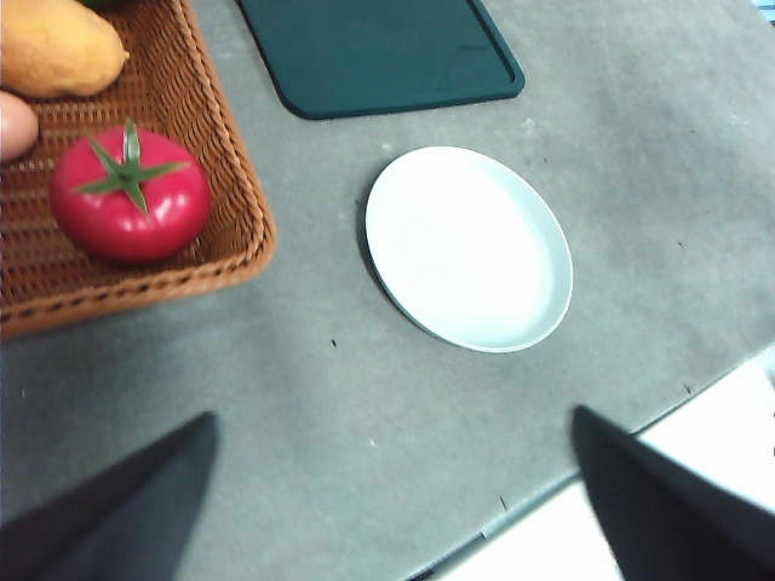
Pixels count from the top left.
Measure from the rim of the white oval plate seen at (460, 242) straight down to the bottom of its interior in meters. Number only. 0.014
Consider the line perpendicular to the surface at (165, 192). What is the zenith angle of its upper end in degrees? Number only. 16
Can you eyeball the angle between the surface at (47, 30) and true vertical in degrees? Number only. 66
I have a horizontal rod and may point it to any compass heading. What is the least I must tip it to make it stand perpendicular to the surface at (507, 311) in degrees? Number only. 88
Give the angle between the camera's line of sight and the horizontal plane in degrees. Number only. 57
